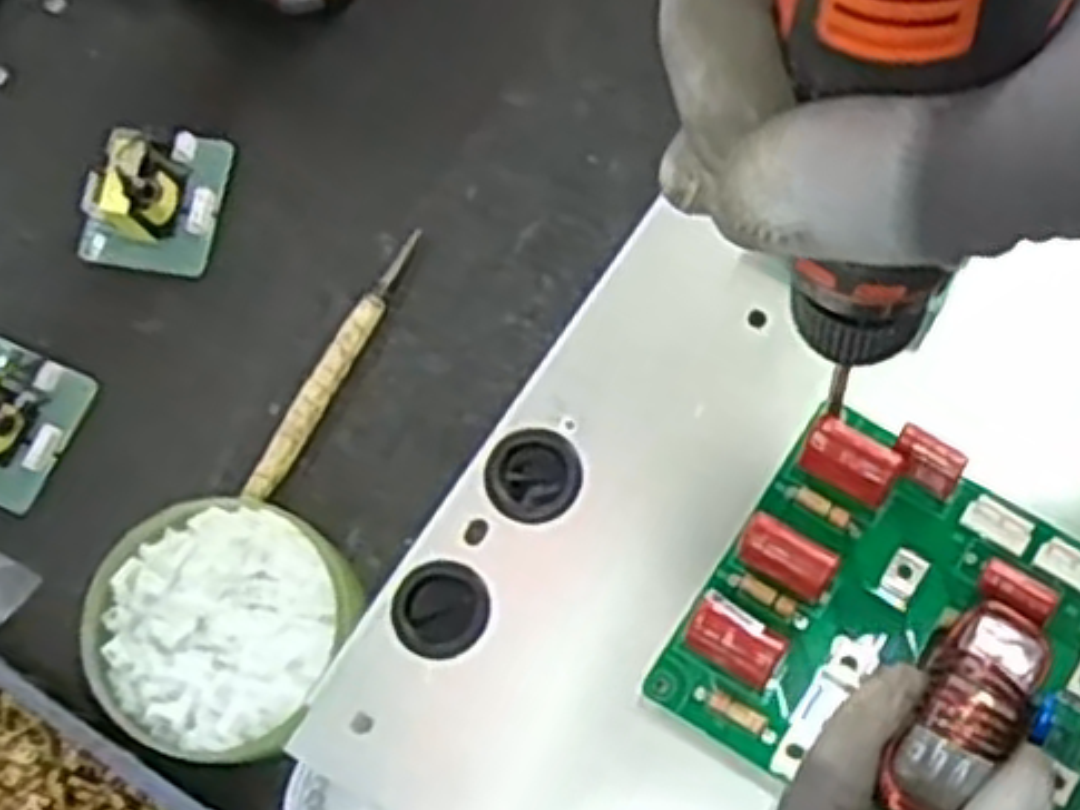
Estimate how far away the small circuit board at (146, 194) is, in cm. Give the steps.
Edge pixels: (180, 130), (146, 274)
Physical span ≈ 6.4 cm
Apparent span = √((180 - 146)² + (274 - 130)²) = 148 px
Focal length ≈ 1330 px
Distance = focal length · physical span / apparent span = 1330 · 6.4 / 148 = 57.5 cm
